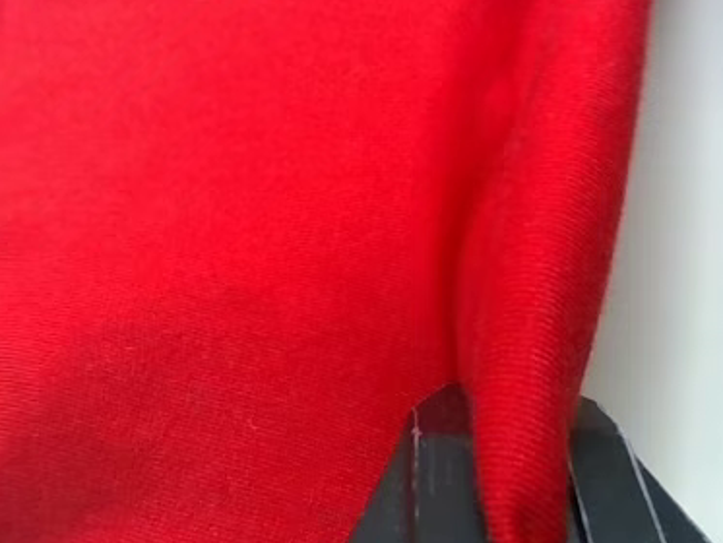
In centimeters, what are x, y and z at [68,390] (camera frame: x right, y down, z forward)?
(-4.0, 1.6, 10.5)

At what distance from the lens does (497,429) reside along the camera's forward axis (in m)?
0.067

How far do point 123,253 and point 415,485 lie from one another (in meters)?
0.070

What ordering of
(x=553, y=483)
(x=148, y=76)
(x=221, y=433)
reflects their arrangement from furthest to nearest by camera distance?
(x=148, y=76) → (x=221, y=433) → (x=553, y=483)

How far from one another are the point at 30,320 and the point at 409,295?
0.183 feet

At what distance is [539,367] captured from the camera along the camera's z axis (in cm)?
7.0

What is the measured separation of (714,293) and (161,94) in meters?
0.102

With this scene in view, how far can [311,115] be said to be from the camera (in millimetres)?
126

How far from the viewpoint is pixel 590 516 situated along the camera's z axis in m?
0.062

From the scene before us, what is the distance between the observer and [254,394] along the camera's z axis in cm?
10.0

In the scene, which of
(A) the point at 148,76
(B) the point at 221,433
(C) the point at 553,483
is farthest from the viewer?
(A) the point at 148,76

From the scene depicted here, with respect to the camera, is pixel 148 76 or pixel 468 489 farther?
pixel 148 76

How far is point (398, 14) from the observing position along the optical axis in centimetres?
13.2

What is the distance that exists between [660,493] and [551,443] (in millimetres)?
10

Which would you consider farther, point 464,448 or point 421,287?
point 421,287

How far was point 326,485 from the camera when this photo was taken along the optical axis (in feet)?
0.309

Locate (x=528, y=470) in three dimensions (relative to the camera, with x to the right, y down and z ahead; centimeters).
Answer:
(1.4, 1.7, 6.4)

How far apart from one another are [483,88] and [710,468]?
0.217ft

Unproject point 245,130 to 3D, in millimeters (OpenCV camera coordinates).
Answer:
(-19, -23, 129)

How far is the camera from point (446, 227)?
10.9cm

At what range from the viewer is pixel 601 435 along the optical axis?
70mm

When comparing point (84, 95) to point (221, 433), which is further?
point (84, 95)
